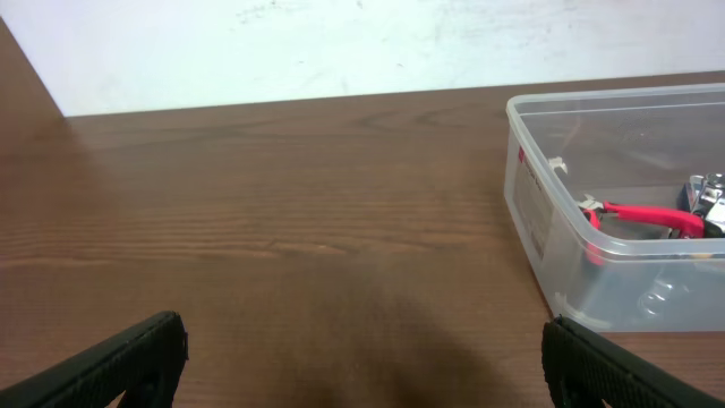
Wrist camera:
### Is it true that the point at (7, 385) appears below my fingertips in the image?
Yes.

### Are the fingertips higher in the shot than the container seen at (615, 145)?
No.

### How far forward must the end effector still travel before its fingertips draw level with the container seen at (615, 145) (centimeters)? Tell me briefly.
Approximately 25.8 centimeters.

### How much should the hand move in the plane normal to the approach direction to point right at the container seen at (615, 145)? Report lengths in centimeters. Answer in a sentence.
Go 23.3 centimeters to the right and 2.8 centimeters down.

